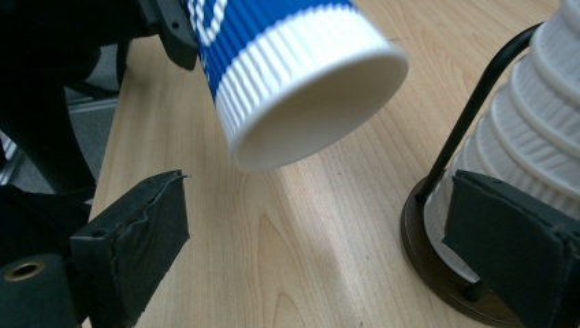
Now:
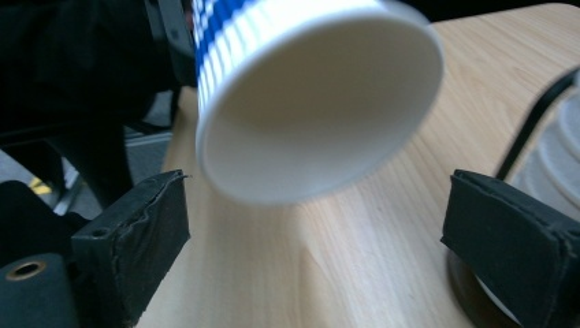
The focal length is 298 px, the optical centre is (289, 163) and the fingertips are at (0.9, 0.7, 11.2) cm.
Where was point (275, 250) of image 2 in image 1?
[233, 217]
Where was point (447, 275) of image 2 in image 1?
[401, 235]
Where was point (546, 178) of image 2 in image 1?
[496, 139]
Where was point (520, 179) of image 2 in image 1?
[472, 142]
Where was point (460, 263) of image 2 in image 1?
[414, 224]
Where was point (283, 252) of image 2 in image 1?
[242, 219]
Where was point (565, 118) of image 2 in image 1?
[516, 78]
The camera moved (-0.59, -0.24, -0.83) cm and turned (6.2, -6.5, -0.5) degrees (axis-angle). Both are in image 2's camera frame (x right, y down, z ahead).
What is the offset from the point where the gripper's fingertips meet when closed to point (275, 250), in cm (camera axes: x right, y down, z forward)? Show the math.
Match in image 1: (233, 217)
Lens distortion: small
With the camera's turn undone = (233, 217) rotated by (-6.2, 6.5, 0.5) degrees = (266, 250)
Parallax in x = 266 - 275 = -9 px, too small to triangulate
Depth ≈ 22.1 cm
Right of the camera = (x - centre x) × depth / focal length = (275 - 289) × 22.1 / 298 = -1.0 cm
Down from the camera = (y - centre y) × depth / focal length = (250 - 163) × 22.1 / 298 = 6.5 cm
From the fingertips = (right, down, depth) - fingertips = (-1.0, 6.5, 22.1) - (0.9, 0.7, 11.2) = (-1.9, 5.8, 10.9) cm
Between the fingers? no
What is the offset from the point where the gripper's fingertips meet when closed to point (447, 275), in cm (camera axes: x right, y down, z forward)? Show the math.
Match in image 1: (401, 235)
Lens distortion: small
With the camera's turn undone = (401, 235) rotated by (-6.2, 6.5, 0.5) degrees = (445, 276)
Parallax in x = 445 - 447 = -2 px, too small to triangulate
Depth ≈ 19.3 cm
Right of the camera ≈ 10.4 cm
Down from the camera ≈ 7.3 cm
From the fingertips = (right, down, depth) - fingertips = (10.4, 7.3, 19.3) - (0.9, 0.7, 11.2) = (9.5, 6.6, 8.1) cm
Between the fingers? no
